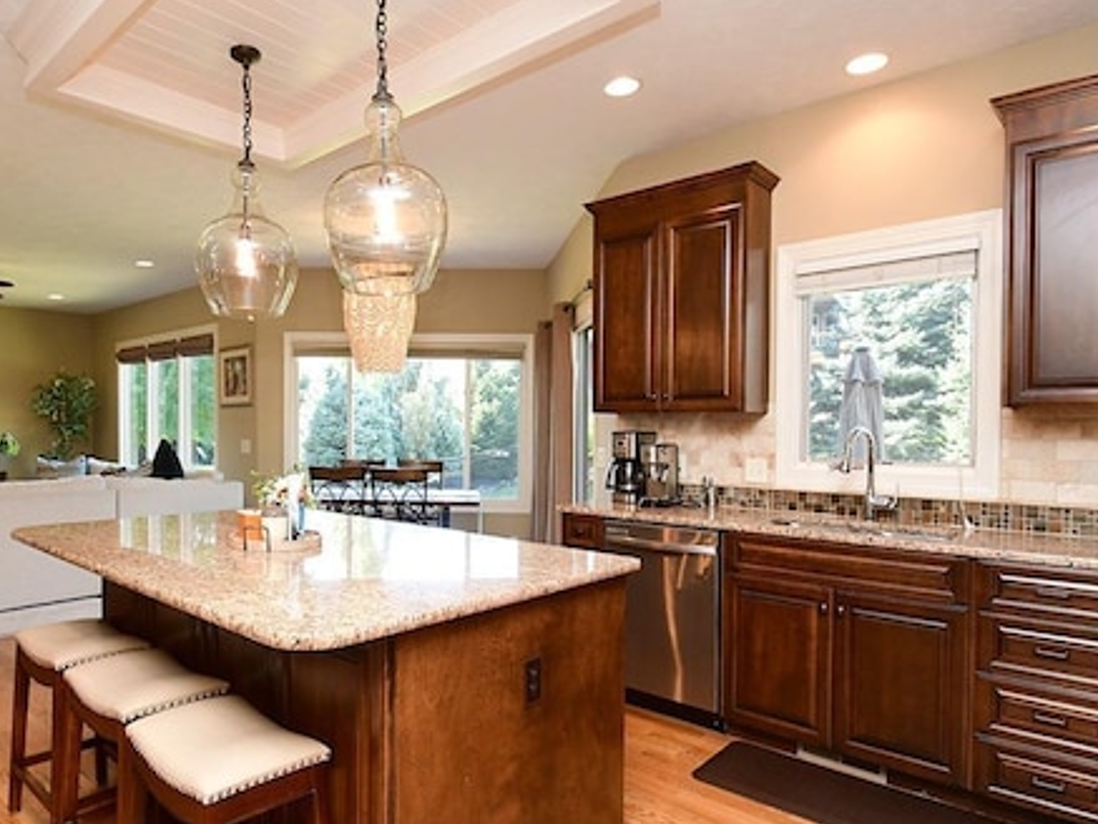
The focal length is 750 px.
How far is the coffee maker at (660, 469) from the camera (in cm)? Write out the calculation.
Edge pixels: (662, 441), (662, 505)
Real size ≈ 32.9 cm
Apparent size = 505 - 441 = 64 px
Depth = focal length * real size / apparent size = 750 * 32.9 / 64 = 385.5 cm
